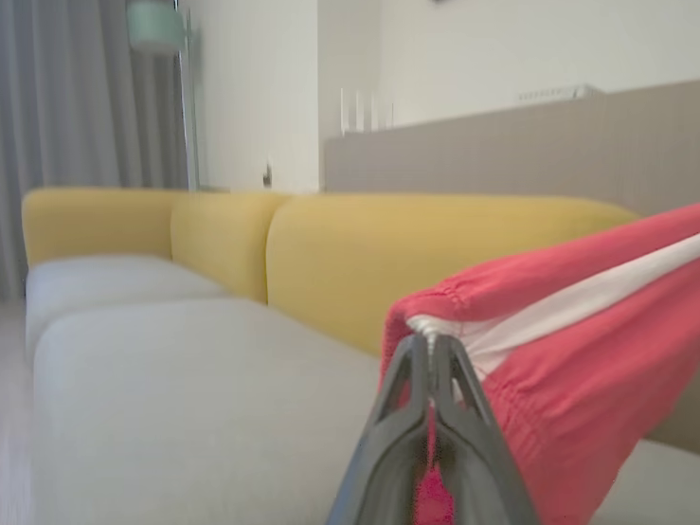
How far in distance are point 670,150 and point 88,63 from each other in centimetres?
337.9

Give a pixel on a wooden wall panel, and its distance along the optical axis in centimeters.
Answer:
[673, 140], 77.3 centimeters

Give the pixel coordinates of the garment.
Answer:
(607, 350)

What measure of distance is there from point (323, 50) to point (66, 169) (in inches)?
83.68

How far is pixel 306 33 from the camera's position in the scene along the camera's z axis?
1889mm

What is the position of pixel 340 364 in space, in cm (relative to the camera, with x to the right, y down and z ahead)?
(-1.8, 19.6, 89.2)

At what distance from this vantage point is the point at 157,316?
1225 millimetres

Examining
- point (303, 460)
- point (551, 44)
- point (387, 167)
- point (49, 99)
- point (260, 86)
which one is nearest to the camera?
point (303, 460)

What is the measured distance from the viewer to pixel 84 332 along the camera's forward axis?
1.13m

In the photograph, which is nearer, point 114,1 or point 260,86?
point 260,86

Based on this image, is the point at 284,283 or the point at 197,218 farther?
the point at 197,218

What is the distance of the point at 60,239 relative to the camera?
242.8 cm

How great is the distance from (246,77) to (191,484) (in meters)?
2.26

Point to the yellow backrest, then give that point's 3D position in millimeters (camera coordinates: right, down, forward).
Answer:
(390, 254), at (87, -17, 984)

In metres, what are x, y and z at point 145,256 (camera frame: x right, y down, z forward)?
(-1.018, -0.022, 2.536)

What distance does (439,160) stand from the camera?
1.31 meters

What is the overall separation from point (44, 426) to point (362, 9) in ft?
5.77

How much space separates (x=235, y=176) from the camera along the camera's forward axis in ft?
8.85

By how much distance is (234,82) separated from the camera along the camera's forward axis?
101.89 inches

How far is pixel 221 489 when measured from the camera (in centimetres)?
50.4
